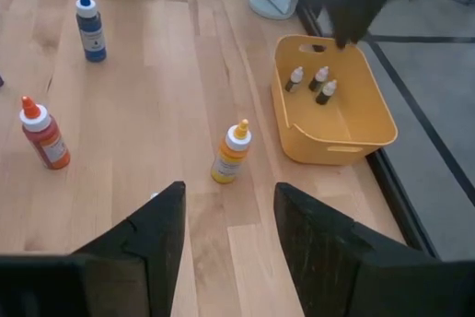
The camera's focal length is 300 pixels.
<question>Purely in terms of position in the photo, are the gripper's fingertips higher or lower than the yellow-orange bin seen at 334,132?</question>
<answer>Lower</answer>
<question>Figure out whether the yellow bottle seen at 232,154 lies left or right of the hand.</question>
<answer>Right</answer>
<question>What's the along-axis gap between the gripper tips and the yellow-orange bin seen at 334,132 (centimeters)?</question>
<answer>36.2 centimeters</answer>
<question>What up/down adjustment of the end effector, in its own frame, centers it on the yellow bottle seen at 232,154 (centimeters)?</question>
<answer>Down 7.2 centimeters</answer>
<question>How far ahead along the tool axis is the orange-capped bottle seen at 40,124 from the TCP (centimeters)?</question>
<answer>20.7 centimeters</answer>
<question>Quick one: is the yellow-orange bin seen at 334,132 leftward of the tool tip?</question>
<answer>No</answer>
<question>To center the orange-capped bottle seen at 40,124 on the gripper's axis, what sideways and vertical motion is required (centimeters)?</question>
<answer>Left 18.2 centimeters, then down 3.1 centimeters</answer>
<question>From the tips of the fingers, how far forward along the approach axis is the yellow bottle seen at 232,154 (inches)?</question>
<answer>8.9 inches</answer>
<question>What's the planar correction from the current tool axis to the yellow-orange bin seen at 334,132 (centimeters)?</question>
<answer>Right 20.2 centimeters, then down 8.8 centimeters</answer>
